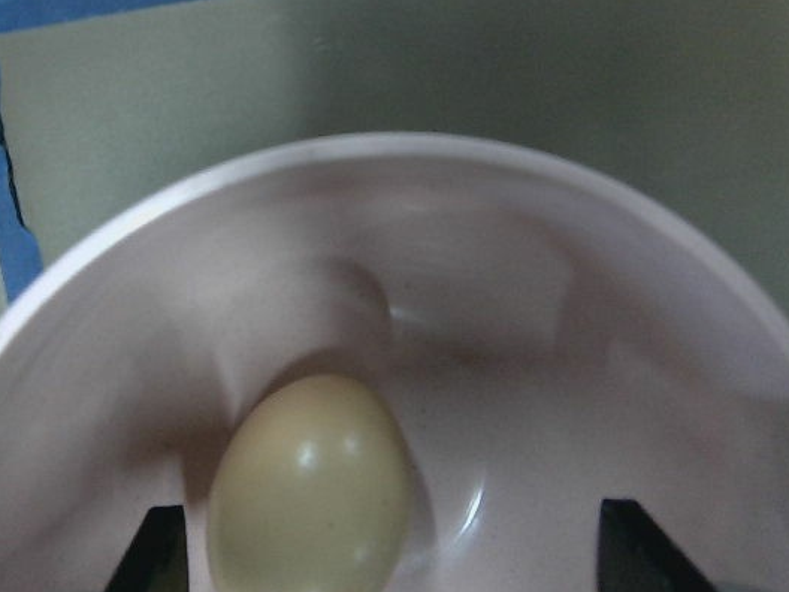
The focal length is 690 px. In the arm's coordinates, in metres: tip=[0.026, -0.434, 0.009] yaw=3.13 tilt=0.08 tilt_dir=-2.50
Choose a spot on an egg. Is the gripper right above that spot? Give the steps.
Egg: pixel (308, 510)
Going straight down, the gripper lands at: (388, 523)
Offset right in the picture ≈ -0.019 m
Offset up in the picture ≈ 0.010 m
Picture right, in the arm's axes = (cos(yaw), sin(yaw)) = (cos(3.13), sin(3.13)) = (-1.000, 0.012)
Picture up, in the arm's axes = (-sin(yaw), cos(yaw)) = (-0.012, -1.000)
Move = offset right × picture right + offset up × picture up = -0.019 × (-1.000, 0.012) + 0.010 × (-0.012, -1.000) = (0.019, -0.010) m
New position = tip + move = (0.026, -0.434) + (0.019, -0.010) = (0.045, -0.444) m
Length of the move = √(0.019² + (-0.010)²) = 0.021 m
Lined up (within 0.02 m)? 0.021 ≥ 0.02, so no
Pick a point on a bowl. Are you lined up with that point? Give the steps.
Bowl: pixel (567, 353)
Going straight down, the gripper lands at: (388, 523)
Offset right in the picture ≈ 0.038 m
Offset up in the picture ≈ 0.039 m
Picture right, in the arm's axes = (cos(yaw), sin(yaw)) = (cos(3.13), sin(3.13)) = (-1.000, 0.012)
Picture up, in the arm's axes = (-sin(yaw), cos(yaw)) = (-0.012, -1.000)
Move = offset right × picture right + offset up × picture up = 0.038 × (-1.000, 0.012) + 0.039 × (-0.012, -1.000) = (-0.038, -0.039) m
New position = tip + move = (0.026, -0.434) + (-0.038, -0.039) = (-0.012, -0.473) m
Length of the move = √((-0.038)² + (-0.039)²) = 0.054 m
Lined up (within 0.02 m)? 0.054 ≥ 0.02, so no
